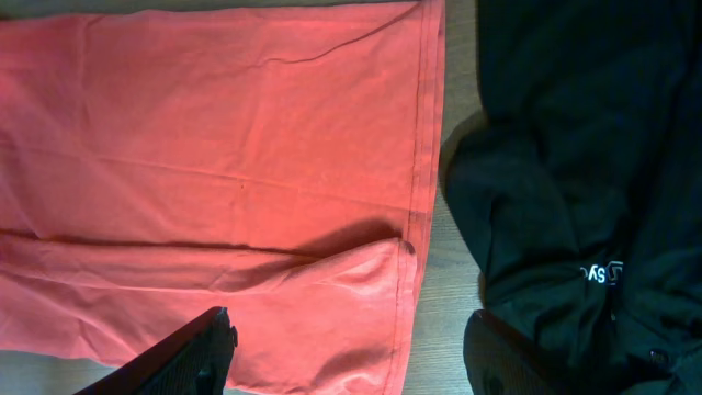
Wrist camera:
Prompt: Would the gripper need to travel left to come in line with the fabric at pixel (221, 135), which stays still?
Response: yes

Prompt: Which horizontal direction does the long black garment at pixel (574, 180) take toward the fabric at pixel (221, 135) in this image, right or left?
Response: left

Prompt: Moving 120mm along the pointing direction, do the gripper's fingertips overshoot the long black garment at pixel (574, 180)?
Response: no

